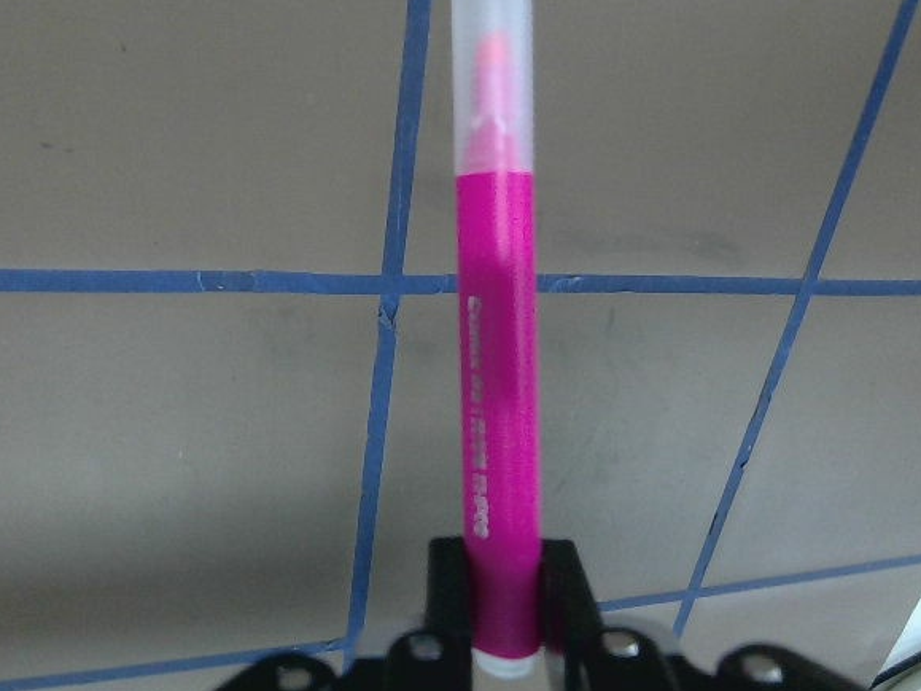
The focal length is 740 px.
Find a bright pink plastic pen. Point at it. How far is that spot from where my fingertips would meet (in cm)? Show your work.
Where the fingertips would meet: pixel (501, 585), depth ≈ 16.0 cm
Bright pink plastic pen: pixel (492, 7), depth ≈ 13.4 cm
Forward = object depth - fingertip depth = 13.4 - 16.0 = -2.6 cm
Right of the fingertips ≈ -0.4 cm
Down from the fingertips ≈ -11.4 cm
Total distance = √(forward² + right² + down²) = √((-2.6)² + (-0.4)² + (-11.4)²) = 11.7 cm
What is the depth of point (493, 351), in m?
0.137
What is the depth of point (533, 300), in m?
0.139
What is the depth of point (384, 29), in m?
0.294
